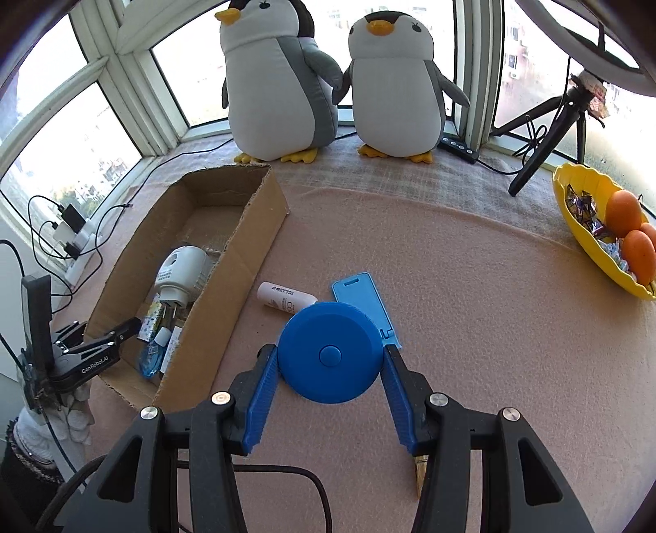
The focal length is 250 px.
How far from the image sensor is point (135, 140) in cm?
45.0

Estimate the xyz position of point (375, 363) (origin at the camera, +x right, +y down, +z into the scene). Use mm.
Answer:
(21, 36, 110)

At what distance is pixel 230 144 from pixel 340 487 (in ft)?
1.878

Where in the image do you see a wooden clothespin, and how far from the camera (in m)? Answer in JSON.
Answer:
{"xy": [420, 472], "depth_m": 0.133}

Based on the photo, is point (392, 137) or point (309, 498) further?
point (392, 137)

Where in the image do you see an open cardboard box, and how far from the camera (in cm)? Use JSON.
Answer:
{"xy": [230, 279], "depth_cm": 20.3}

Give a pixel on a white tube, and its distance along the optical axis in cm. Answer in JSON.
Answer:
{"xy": [281, 294], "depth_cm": 21.4}

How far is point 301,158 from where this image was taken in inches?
13.41

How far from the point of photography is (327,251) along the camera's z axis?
252mm

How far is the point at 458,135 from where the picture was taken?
1.020 ft

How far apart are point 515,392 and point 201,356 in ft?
0.851

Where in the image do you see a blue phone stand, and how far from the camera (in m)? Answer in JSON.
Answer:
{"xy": [361, 289], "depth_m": 0.220}

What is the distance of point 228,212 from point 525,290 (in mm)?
355

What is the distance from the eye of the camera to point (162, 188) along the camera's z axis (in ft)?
1.350

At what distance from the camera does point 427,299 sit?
20.9 centimetres

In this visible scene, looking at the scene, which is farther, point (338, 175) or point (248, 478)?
point (338, 175)

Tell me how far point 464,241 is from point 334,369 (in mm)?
200

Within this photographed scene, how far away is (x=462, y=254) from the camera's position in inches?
8.82

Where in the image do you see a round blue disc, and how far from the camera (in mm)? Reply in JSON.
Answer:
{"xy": [328, 328], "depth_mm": 111}

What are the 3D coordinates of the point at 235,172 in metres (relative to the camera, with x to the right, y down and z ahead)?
(-0.109, -0.131, 0.261)

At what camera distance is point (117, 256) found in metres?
0.338

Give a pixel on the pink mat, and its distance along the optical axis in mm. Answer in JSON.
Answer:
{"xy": [472, 328], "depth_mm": 189}
